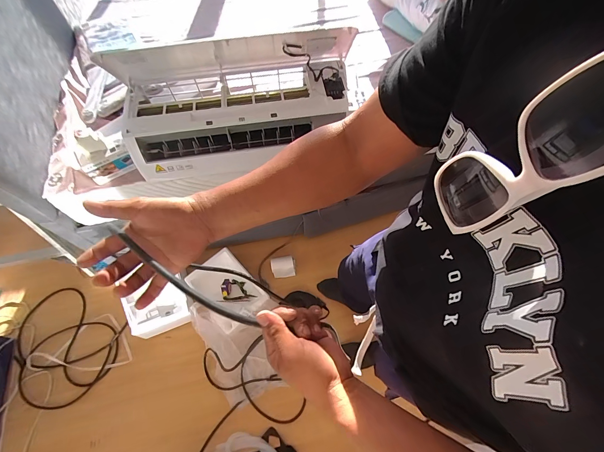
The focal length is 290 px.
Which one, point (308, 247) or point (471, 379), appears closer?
point (471, 379)

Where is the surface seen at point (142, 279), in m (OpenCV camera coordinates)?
(-0.216, 0.072, 0.395)

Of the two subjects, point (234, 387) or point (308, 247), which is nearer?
point (234, 387)

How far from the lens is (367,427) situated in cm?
30.8

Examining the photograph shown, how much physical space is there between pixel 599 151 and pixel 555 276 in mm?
84

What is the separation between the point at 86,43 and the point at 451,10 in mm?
1826

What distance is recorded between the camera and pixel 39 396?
1213 millimetres

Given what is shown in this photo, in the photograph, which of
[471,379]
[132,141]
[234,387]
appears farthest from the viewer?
[234,387]

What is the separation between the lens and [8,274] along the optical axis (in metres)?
1.44

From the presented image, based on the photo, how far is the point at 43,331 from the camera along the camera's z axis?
1.35 m

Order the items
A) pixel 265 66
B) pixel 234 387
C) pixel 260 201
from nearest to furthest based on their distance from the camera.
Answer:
pixel 260 201 < pixel 265 66 < pixel 234 387

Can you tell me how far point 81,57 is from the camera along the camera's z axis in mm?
1374

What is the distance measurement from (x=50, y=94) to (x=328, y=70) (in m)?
1.11

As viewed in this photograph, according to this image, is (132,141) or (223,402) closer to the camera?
(132,141)

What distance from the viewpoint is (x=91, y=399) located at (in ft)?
3.94

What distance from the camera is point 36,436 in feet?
3.78

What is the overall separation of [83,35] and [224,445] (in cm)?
197.6

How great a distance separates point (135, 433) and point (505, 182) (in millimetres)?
1502

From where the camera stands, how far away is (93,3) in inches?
61.89

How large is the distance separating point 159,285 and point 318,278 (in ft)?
3.55

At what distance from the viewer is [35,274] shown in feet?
4.77

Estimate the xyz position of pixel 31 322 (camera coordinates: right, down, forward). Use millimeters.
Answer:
(-1269, 455, 1372)

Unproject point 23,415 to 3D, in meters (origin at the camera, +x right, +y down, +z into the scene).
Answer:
(-1.131, 0.771, 1.189)
